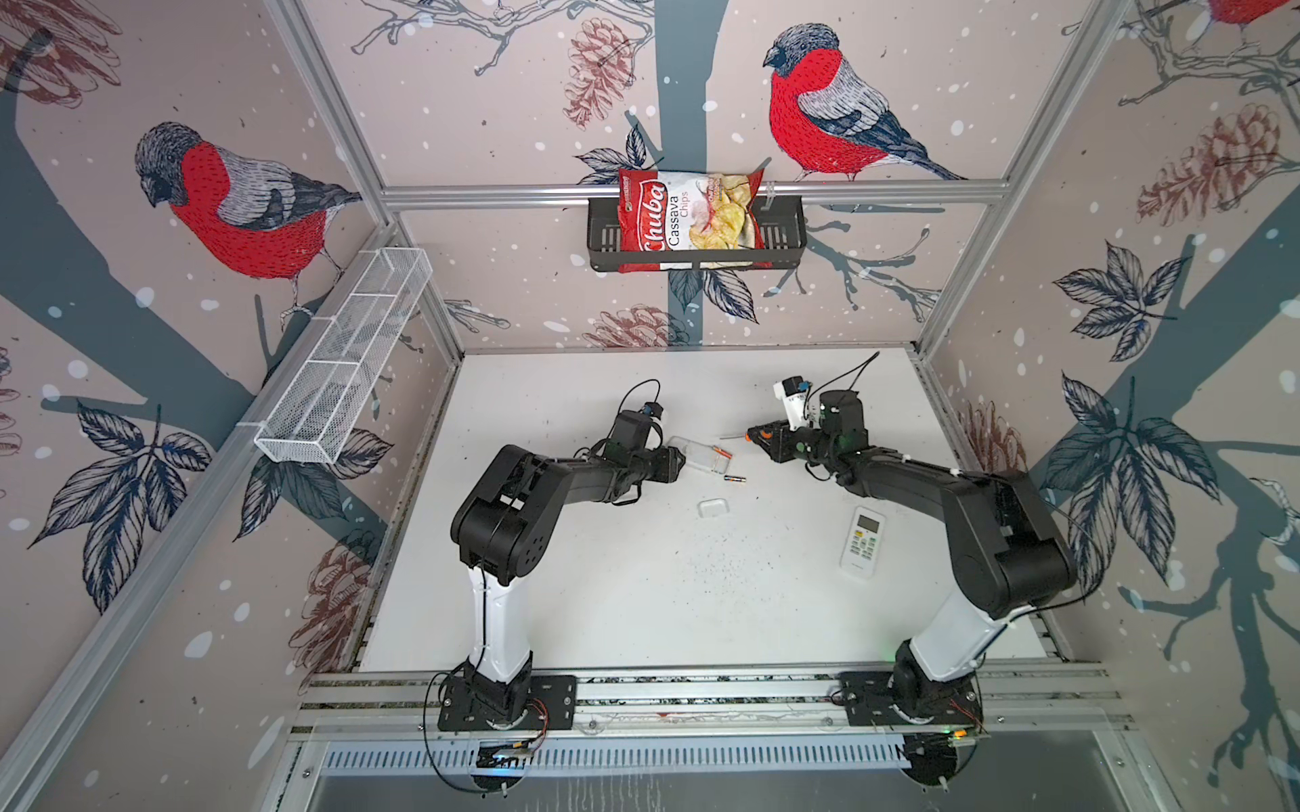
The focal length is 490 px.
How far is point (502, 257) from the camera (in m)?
1.08
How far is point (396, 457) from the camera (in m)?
1.03
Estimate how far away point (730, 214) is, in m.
0.88
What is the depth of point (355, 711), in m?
0.75
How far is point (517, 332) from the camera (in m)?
1.24
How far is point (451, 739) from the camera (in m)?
0.72
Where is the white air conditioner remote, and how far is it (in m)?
(862, 545), 0.894 m
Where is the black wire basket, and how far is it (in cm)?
(785, 224), 96.1 cm
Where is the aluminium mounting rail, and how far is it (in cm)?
(1026, 698), 75.8 cm
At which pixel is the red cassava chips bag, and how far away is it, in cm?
(658, 212), 88.4 cm
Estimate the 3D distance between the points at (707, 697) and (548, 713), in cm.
24.0
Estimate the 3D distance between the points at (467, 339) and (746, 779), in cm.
107.8
